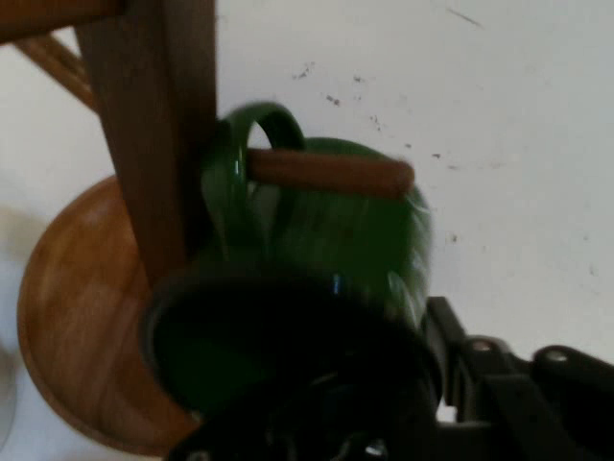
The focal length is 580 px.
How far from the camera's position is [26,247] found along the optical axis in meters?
0.30

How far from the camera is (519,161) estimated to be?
1.175 feet

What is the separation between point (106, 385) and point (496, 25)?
34.2 centimetres

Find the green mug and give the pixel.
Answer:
(355,230)

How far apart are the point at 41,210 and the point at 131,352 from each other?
9.7 centimetres

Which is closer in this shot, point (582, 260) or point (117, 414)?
point (117, 414)

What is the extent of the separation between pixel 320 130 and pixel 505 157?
114mm

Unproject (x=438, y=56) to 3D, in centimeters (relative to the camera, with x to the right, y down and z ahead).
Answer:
(8.8, -11.6, 39.0)

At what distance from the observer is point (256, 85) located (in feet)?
1.18

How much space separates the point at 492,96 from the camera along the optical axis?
380mm

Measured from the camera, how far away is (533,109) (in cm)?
37.9

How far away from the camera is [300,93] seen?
36.2 cm

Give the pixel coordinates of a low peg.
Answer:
(326, 171)

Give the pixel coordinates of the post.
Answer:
[158, 144]

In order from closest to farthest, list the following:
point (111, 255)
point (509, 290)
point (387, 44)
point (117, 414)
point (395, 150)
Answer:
point (117, 414)
point (111, 255)
point (509, 290)
point (395, 150)
point (387, 44)

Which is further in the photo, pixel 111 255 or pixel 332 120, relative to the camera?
pixel 332 120

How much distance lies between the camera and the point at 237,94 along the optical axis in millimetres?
356

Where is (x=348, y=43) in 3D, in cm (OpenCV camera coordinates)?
(2.7, -12.3, 38.6)

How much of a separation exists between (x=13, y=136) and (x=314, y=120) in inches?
6.66

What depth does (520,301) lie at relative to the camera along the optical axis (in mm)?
315
